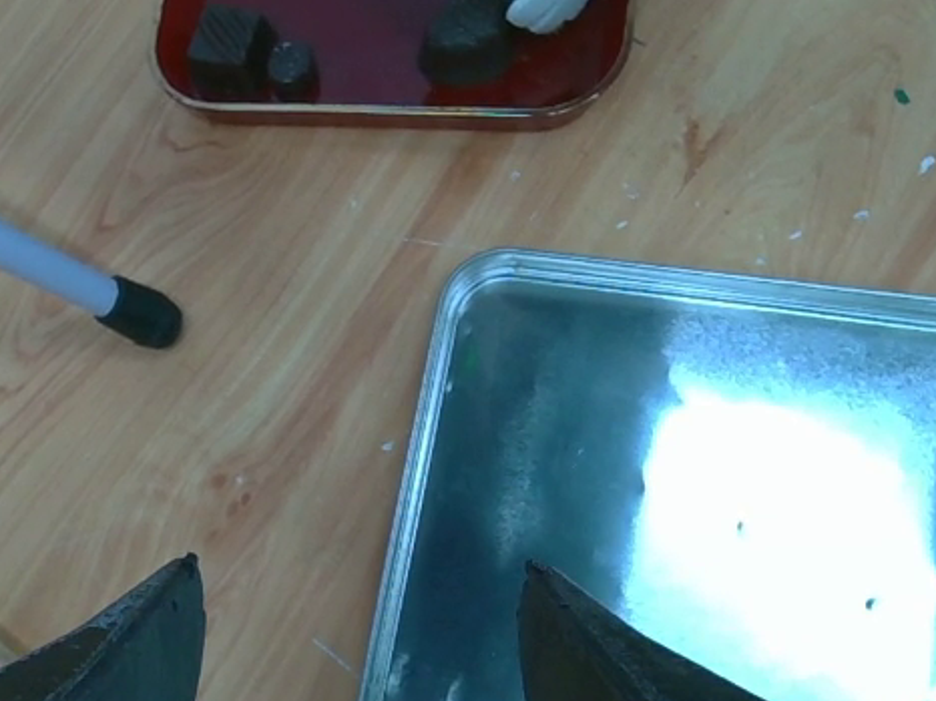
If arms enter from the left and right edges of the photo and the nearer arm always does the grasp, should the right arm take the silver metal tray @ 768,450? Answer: Yes.
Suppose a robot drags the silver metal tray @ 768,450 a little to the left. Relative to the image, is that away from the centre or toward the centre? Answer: Toward the centre.
